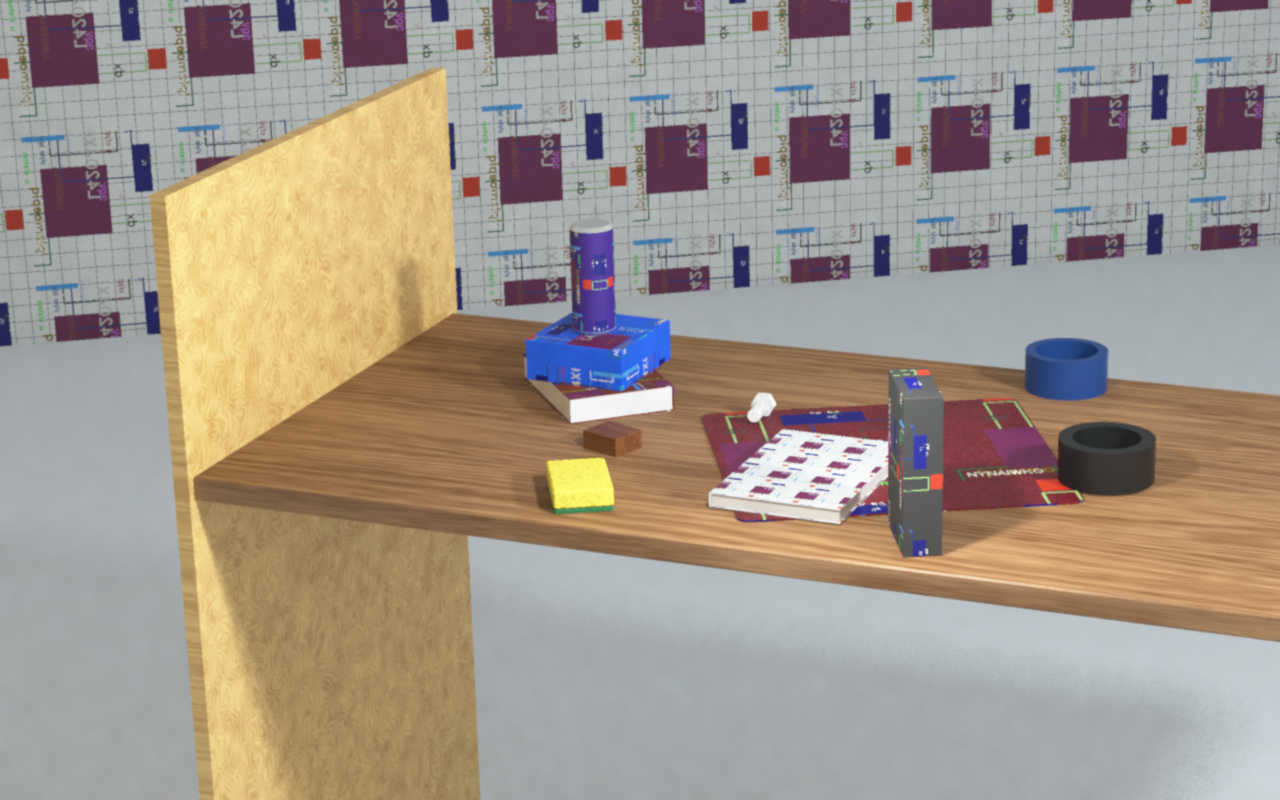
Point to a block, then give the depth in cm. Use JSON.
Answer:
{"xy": [612, 438], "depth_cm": 324.5}

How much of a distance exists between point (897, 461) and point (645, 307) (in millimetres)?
3802

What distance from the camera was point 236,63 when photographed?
254.26 inches

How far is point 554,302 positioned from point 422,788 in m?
3.01

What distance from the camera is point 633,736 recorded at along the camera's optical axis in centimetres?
449.4

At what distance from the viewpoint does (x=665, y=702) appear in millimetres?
4612

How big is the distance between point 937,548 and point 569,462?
45.5 centimetres

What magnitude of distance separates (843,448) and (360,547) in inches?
29.00

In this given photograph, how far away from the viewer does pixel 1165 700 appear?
4571 mm

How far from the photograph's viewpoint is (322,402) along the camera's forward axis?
3.46 m

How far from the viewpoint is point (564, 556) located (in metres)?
5.23

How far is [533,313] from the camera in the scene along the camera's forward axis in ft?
21.98

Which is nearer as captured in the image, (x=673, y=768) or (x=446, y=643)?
(x=446, y=643)

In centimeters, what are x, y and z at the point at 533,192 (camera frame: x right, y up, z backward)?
(-25.2, 49.1, -668.8)

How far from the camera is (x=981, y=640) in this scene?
189.66 inches

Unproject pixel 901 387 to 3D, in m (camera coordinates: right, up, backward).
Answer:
(0.269, 0.013, -2.914)

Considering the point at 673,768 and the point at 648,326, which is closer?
the point at 648,326

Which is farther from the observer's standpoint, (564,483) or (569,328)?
(569,328)
